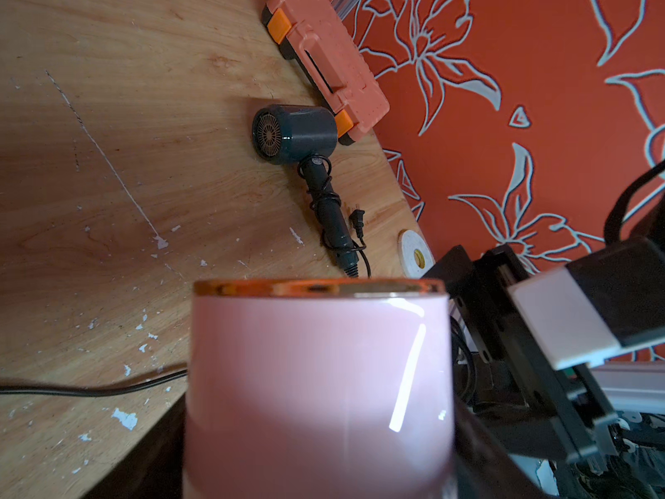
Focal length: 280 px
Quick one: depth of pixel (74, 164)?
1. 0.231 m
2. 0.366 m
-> 1
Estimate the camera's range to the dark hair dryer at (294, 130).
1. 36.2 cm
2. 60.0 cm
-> 1
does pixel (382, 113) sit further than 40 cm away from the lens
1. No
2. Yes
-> 2
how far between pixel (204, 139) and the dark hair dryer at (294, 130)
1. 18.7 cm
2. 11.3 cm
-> 2
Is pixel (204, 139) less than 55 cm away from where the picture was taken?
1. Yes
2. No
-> 1
